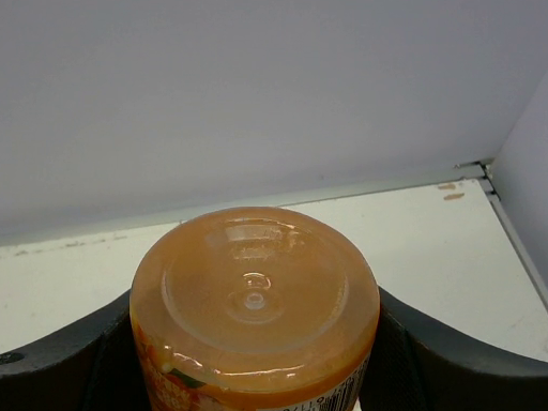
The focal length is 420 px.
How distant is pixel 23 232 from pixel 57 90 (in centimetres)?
27.8

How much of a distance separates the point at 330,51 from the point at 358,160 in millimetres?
193

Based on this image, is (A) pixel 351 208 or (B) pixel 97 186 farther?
(A) pixel 351 208

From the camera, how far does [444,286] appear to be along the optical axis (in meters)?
0.537

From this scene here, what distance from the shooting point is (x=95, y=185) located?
566 millimetres

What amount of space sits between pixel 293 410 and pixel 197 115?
448 millimetres

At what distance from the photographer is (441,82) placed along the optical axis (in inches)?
20.44

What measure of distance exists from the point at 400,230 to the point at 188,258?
1.699 feet

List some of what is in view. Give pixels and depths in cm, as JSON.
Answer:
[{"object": "orange bottle", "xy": [254, 301], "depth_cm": 10.0}]

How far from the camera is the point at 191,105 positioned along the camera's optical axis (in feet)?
1.593

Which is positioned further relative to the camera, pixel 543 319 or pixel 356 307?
pixel 543 319

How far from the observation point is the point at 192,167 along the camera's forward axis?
56.8cm

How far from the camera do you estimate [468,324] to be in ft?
1.663

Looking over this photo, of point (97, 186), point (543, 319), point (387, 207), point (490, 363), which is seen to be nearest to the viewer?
point (490, 363)

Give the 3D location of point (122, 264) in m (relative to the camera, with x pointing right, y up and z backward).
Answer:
(-0.210, -0.082, -0.573)

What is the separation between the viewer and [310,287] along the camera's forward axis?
104 mm

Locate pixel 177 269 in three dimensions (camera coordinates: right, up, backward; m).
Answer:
(-0.025, -0.016, -0.107)

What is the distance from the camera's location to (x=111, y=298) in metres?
0.544
